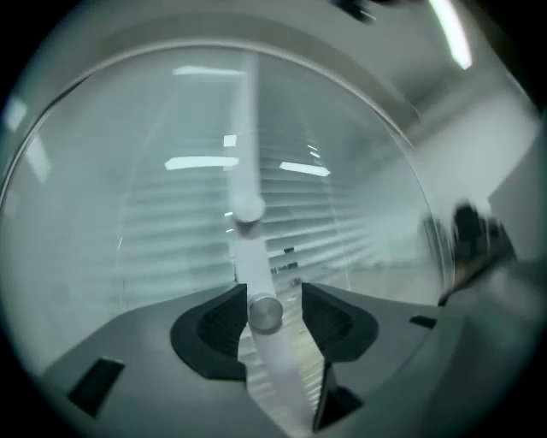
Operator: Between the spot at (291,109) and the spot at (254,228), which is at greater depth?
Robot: The spot at (291,109)
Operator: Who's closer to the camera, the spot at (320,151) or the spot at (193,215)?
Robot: The spot at (193,215)
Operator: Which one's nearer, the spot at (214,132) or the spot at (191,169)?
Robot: The spot at (191,169)
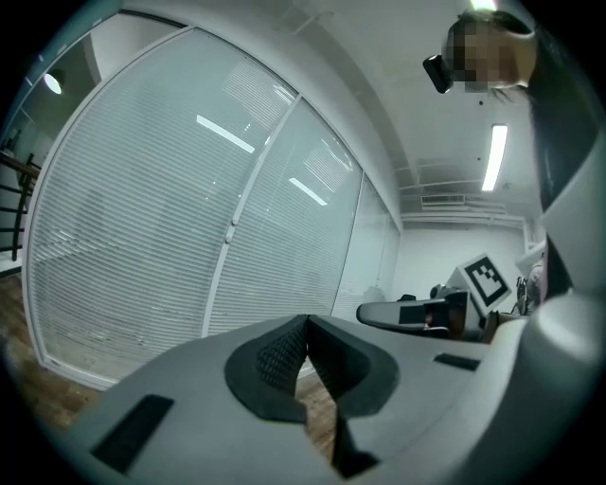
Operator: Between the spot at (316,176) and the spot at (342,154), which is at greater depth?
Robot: The spot at (342,154)
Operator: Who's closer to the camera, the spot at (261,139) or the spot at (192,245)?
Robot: The spot at (192,245)
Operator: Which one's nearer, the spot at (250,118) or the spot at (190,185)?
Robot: The spot at (190,185)
